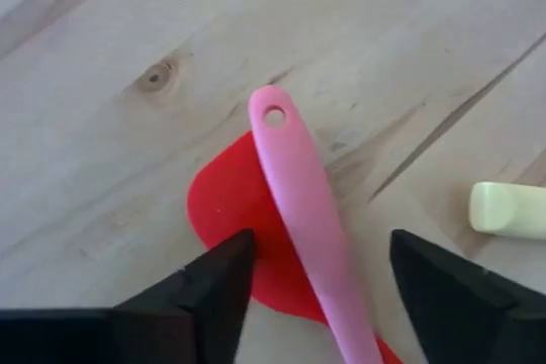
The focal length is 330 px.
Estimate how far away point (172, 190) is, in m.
0.111
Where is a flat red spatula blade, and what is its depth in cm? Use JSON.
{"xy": [224, 228], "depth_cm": 10.1}
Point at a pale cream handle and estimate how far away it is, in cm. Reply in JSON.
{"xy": [544, 210], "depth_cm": 11.3}
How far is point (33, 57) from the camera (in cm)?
10.7
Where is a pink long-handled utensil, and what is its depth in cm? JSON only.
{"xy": [301, 218], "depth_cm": 9.0}
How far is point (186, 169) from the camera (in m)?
0.112
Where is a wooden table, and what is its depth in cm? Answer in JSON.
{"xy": [88, 173], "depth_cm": 10.8}
